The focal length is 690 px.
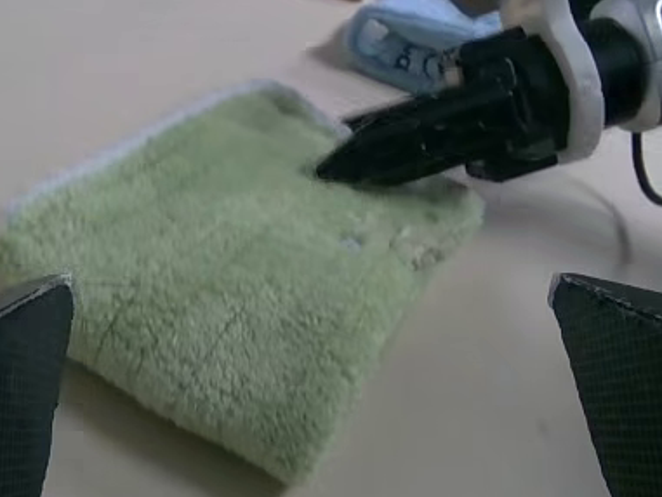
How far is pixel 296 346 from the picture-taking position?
183 mm

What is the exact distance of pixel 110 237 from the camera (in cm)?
19.6

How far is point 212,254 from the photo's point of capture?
0.665 feet

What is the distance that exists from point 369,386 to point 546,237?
6.36 inches

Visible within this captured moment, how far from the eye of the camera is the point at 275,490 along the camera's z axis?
17.5 centimetres

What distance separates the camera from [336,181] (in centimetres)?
26.9

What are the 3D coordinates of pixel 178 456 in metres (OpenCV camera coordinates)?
(-0.039, 0.053, 0.172)

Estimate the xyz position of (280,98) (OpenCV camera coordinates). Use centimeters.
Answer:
(-2.2, -6.6, 29.7)

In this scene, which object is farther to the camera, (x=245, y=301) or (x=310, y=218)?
(x=310, y=218)

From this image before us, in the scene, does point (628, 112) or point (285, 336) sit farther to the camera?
point (628, 112)

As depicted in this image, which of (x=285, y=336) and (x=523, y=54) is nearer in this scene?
(x=285, y=336)

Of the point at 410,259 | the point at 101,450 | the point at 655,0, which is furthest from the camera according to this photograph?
the point at 655,0

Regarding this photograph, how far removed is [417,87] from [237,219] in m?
0.270

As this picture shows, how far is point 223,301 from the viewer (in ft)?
0.613

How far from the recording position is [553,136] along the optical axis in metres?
0.281

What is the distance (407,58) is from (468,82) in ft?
0.610

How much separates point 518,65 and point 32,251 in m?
0.195

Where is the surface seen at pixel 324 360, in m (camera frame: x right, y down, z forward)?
(-0.002, 0.029, 0.181)

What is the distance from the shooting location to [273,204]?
9.44 inches

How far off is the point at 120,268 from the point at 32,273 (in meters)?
0.024

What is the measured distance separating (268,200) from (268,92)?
74 mm

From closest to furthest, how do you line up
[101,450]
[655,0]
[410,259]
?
1. [101,450]
2. [410,259]
3. [655,0]

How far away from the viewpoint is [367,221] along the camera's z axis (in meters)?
0.251
